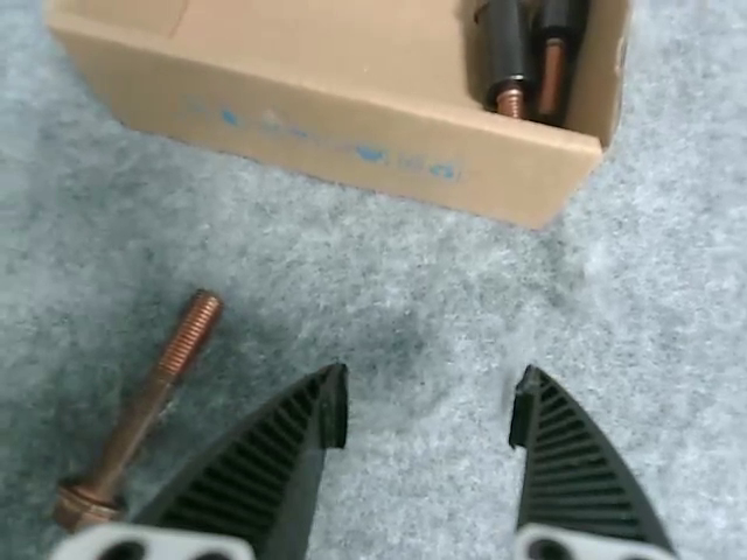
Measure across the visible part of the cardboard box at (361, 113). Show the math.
Physical size ≈ 15.8 cm
Edge pixels: (114, 113), (620, 113)
Apparent size = 620 - 114 = 506 px
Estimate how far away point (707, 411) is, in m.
0.163
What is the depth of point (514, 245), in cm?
17.8
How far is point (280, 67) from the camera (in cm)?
13.8
